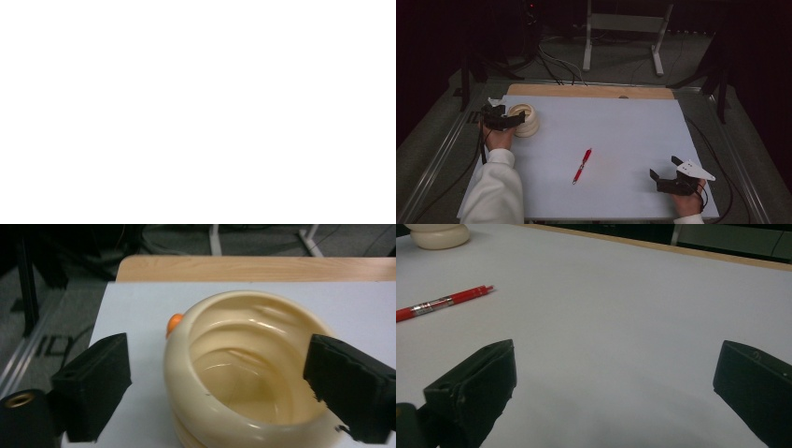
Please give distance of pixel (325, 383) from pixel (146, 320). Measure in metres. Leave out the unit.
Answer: 0.198
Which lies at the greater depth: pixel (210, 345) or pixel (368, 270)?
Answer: pixel (368, 270)
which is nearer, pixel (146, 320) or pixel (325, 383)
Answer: pixel (325, 383)
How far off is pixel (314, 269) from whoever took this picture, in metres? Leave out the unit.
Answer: 0.354
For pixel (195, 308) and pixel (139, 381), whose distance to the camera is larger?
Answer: pixel (139, 381)
